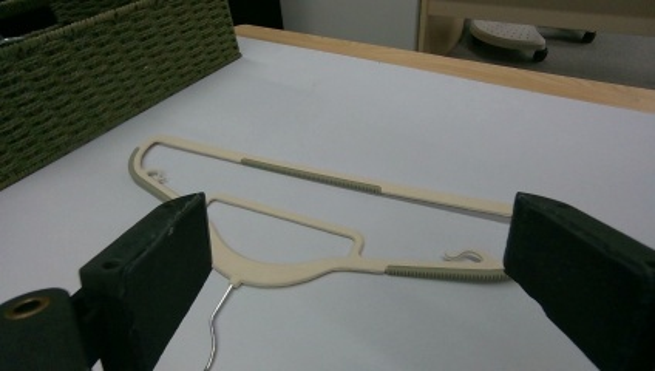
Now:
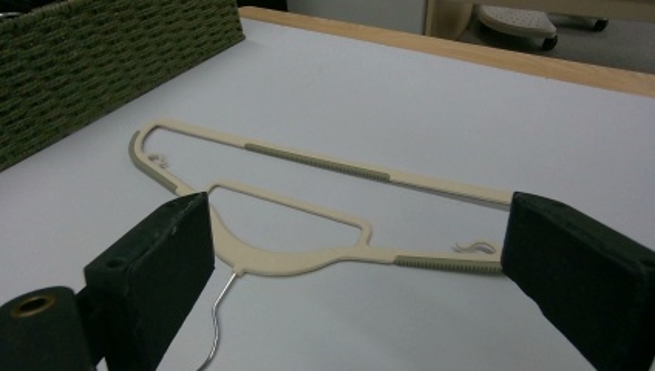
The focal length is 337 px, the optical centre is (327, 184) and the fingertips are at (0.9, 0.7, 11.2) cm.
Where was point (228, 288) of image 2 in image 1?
[225, 299]
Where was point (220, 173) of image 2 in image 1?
[217, 188]
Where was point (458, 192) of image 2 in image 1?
[447, 203]
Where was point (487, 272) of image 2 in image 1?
[476, 280]
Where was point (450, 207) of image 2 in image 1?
[439, 218]
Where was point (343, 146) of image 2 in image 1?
[336, 159]
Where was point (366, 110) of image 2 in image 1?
[359, 125]
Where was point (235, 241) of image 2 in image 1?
[232, 254]
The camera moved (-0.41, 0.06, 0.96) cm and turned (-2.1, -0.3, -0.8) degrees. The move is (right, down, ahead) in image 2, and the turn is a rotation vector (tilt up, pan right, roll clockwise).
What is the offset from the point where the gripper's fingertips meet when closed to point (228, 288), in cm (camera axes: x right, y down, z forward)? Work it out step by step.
Match in image 1: (225, 299)
Lens distortion: small
With the camera's turn undone = (225, 299) rotated by (2.1, 0.3, 0.8) degrees = (227, 284)
Disparity in y = 284 − 288 = -4 px, too small to triangulate
Depth by eye ≈ 23.1 cm
Right of the camera = (x − centre x) × depth ÷ focal length = (228 − 327) × 23.1 ÷ 337 = -6.8 cm
Down from the camera = (y − centre y) × depth ÷ focal length = (288 − 184) × 23.1 ÷ 337 = 7.1 cm
Offset = (right, down, depth) − fingertips = (-6.8, 7.1, 23.1) − (0.9, 0.7, 11.2) = (-7.7, 6.4, 11.9) cm
Between the fingers? no
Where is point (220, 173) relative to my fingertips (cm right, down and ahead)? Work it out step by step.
Match in image 1: (217, 188)
Lens distortion: small
With the camera's turn undone = (217, 188) rotated by (2.1, 0.3, 0.8) degrees = (219, 174)
Disparity in x = 219 − 220 = -1 px, too small to triangulate
Depth by eye ≈ 31.4 cm
Right of the camera = (x − centre x) × depth ÷ focal length = (220 − 327) × 31.4 ÷ 337 = -10.0 cm
Down from the camera = (y − centre y) × depth ÷ focal length = (173 − 184) × 31.4 ÷ 337 = -1.0 cm
Offset = (right, down, depth) − fingertips = (-10.0, -1.0, 31.4) − (0.9, 0.7, 11.2) = (-10.9, -1.7, 20.2) cm
Between the fingers? no
